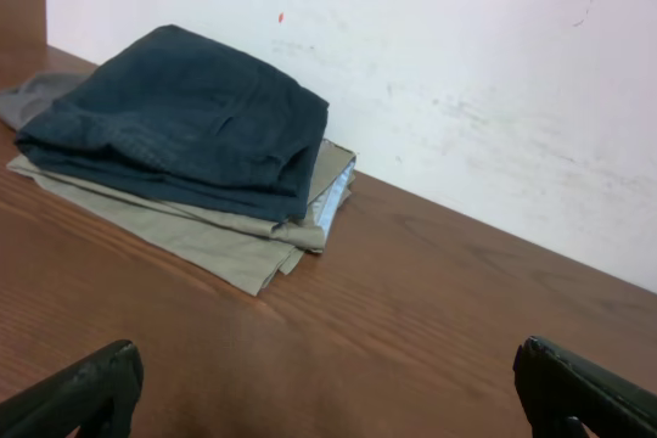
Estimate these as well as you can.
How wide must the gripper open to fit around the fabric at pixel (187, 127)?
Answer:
253 mm
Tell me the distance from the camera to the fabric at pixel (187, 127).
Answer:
417 mm
